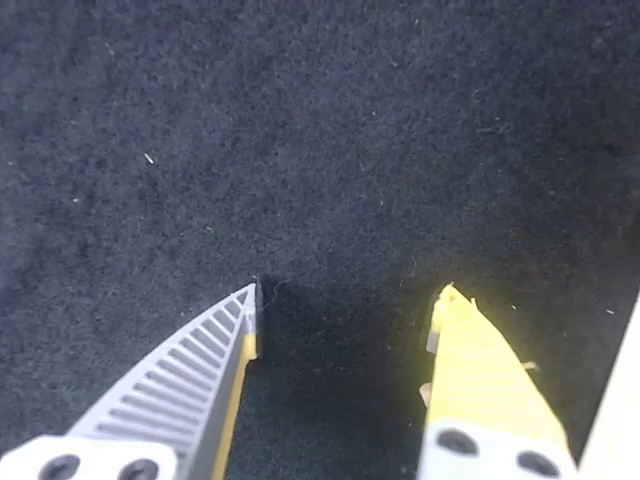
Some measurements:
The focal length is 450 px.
Prompt: Is the spot at (432, 442) out past 0.1 metres from the camera?
Response: No.

Prompt: What distance is the spot at (176, 157) from the camera at?
Response: Maybe 0.123 metres.

Prompt: Is the spot at (176, 236) less than 0.1 metres out from the lens?
Response: No.

